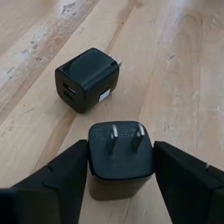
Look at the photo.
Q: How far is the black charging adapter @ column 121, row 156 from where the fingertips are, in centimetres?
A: 1.4
